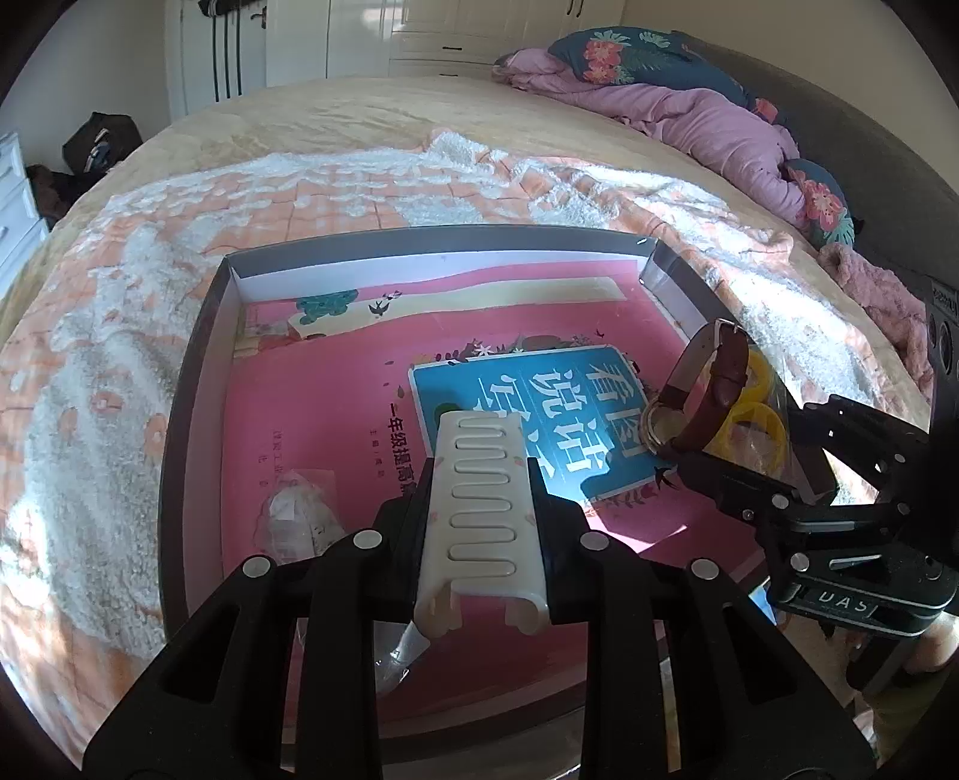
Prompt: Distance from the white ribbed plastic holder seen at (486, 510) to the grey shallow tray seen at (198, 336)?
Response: 14.3 cm

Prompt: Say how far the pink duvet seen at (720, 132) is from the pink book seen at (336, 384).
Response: 112.8 cm

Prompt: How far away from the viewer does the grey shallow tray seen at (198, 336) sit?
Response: 12.9 cm

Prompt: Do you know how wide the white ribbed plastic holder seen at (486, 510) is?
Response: 2.6 cm

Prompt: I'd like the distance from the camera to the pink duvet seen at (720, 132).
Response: 67.8 cm

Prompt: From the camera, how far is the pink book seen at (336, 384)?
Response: 16.3 cm

